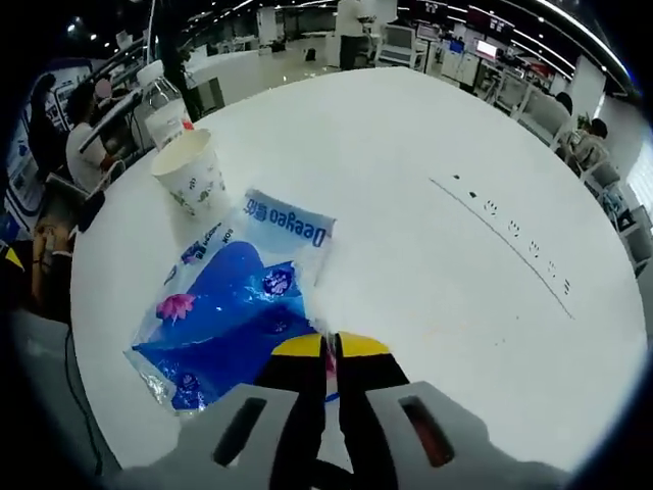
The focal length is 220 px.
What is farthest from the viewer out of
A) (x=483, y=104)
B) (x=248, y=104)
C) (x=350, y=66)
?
(x=350, y=66)

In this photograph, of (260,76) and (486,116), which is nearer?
(486,116)

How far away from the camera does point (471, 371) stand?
4.81 inches

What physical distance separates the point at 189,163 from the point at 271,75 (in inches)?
158.26

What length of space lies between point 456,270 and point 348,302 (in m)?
0.104

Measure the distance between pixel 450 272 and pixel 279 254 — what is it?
151 mm

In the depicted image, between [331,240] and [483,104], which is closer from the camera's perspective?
[331,240]

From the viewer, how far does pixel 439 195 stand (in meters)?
0.223

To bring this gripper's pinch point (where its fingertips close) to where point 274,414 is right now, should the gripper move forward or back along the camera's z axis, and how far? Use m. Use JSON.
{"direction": "back", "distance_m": 0.081}

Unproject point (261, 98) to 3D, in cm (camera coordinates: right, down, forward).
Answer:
(-15.8, -33.0, 40.2)

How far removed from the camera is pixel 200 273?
0.542 ft

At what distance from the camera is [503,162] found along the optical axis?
27.5cm

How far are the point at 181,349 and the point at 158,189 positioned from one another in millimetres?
269

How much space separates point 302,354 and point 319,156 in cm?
23.6

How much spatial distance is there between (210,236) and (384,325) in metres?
0.175

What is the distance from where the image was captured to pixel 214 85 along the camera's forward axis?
1207 millimetres

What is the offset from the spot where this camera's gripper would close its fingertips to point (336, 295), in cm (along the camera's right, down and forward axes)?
(-0.7, -1.3, 3.7)

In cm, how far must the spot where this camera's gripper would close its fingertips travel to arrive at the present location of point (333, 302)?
3.6

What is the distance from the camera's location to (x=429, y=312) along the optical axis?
154mm

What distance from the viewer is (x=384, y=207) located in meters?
0.212

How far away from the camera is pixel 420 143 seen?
0.929ft

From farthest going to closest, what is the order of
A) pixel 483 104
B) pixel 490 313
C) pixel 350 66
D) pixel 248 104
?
pixel 350 66 > pixel 483 104 > pixel 248 104 > pixel 490 313

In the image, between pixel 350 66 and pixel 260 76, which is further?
pixel 350 66

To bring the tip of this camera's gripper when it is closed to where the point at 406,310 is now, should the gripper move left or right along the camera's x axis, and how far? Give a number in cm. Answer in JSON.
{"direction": "right", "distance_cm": 4.9}

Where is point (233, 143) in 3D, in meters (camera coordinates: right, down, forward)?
(-0.154, -0.156, 0.294)

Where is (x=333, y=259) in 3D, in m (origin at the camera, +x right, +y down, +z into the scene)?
(0.003, 0.016, 0.182)

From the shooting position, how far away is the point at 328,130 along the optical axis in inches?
11.80
